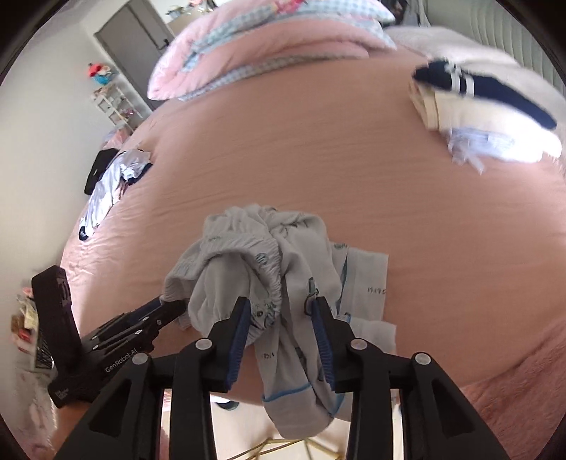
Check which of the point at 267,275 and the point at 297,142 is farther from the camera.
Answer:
It would be the point at 297,142.
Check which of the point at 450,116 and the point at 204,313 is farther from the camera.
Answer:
It would be the point at 450,116.
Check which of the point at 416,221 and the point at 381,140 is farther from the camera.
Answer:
It would be the point at 381,140.
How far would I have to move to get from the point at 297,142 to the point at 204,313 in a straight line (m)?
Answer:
Roughly 0.279m.
